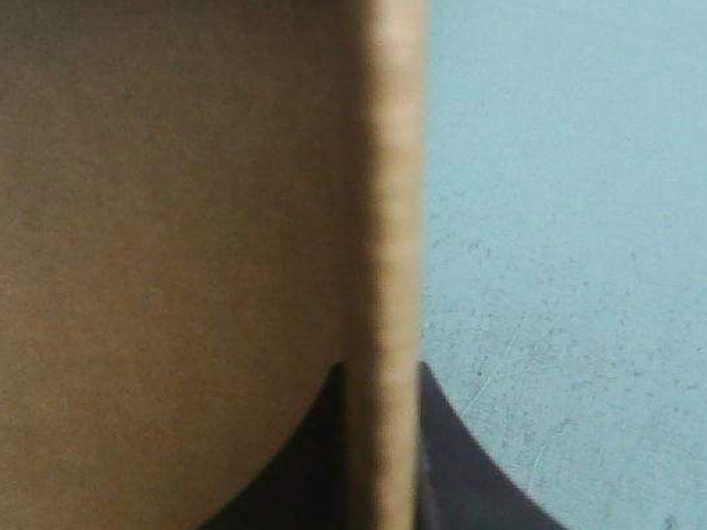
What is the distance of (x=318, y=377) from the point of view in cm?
18.0

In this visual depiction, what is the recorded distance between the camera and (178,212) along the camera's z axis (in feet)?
0.56

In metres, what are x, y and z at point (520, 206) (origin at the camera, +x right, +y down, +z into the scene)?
(0.102, -0.036, 0.394)

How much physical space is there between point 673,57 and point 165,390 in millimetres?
405

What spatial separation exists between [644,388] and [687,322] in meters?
0.05

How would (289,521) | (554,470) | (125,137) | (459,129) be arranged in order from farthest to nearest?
(459,129) → (554,470) → (125,137) → (289,521)

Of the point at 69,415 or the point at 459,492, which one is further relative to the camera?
the point at 69,415

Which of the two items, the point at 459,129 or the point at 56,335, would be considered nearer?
the point at 56,335

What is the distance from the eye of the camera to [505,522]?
0.236 ft

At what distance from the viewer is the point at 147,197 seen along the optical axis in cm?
17.2

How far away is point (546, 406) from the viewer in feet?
1.16

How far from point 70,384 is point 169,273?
0.04m

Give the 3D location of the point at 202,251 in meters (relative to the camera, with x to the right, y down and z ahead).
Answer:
(-0.040, -0.004, 0.174)

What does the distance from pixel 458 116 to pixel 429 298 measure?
12.4 centimetres

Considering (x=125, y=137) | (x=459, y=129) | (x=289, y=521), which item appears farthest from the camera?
(x=459, y=129)

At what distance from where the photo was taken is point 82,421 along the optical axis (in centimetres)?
18.9

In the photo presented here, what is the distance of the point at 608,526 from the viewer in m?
0.34

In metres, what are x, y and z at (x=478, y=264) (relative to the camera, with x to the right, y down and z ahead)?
(0.073, 0.000, 0.381)

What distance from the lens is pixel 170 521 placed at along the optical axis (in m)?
0.20

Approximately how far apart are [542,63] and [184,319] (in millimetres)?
339

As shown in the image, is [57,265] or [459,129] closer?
[57,265]

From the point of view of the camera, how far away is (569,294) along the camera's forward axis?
0.38 metres

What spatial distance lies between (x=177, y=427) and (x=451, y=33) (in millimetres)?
342
